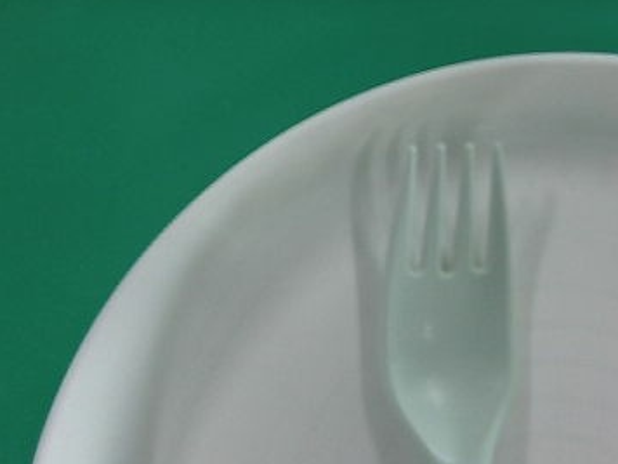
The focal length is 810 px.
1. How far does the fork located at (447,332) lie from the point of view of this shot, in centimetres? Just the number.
14.9
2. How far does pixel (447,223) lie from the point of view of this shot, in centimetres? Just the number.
14.8
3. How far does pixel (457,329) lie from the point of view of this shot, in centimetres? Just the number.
14.9
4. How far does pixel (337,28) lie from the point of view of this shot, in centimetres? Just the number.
15.7
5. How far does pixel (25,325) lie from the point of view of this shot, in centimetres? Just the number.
16.6
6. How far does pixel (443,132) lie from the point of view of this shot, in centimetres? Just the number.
14.2
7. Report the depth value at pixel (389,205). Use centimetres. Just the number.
14.8
